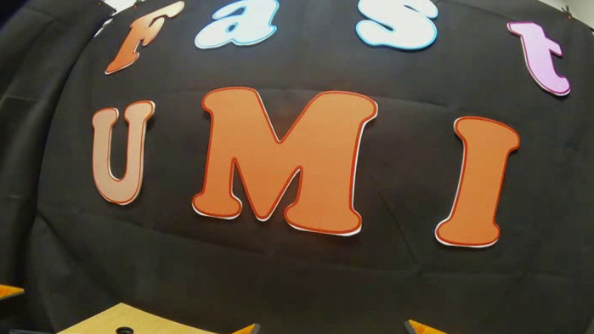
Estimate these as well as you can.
Distance from camera: which is greater, the spot at pixel (242,323) or the spot at pixel (386,203)?
Answer:
spot at pixel (242,323)
how far apart the spot at pixel (363,307) and the spot at pixel (396,263)
Use mm. Roughly is fine.
Answer:
139
Tell me how far it is between the spot at pixel (242,323) and the spot at pixel (386,203). Use mm. Roughly is fine.
Answer:
477
